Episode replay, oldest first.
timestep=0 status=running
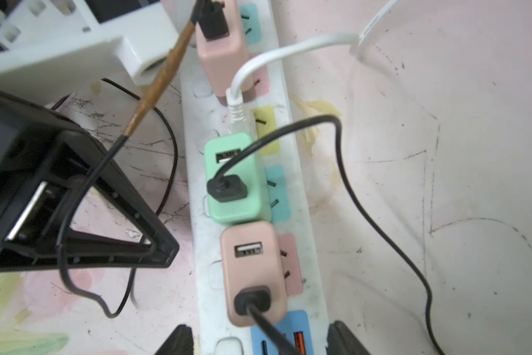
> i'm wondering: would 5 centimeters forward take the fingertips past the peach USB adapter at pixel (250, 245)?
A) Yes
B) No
A
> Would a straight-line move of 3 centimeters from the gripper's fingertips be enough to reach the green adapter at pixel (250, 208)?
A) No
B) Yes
A
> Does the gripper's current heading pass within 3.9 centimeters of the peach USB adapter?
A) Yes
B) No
A
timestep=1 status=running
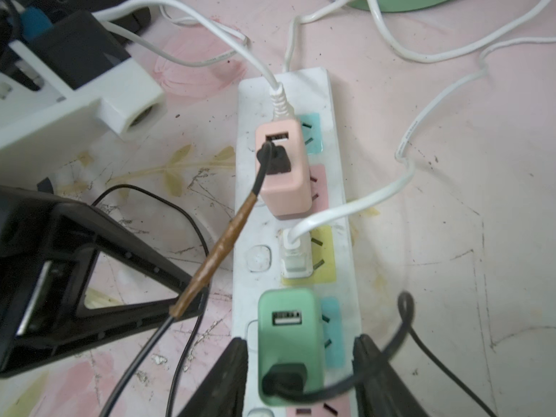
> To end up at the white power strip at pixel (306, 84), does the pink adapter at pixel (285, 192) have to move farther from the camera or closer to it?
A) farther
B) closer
A
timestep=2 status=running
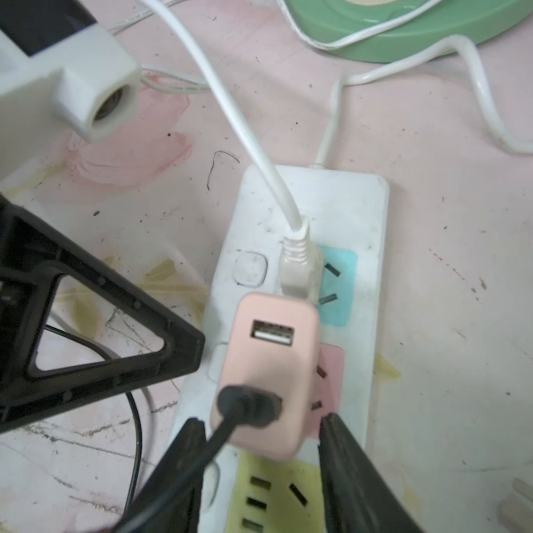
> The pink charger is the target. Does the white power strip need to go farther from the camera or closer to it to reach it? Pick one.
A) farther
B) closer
B
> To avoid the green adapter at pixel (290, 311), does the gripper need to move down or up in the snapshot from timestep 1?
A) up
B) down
B
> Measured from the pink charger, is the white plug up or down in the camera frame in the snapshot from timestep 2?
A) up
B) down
A
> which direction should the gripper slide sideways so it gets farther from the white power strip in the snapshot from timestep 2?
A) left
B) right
A
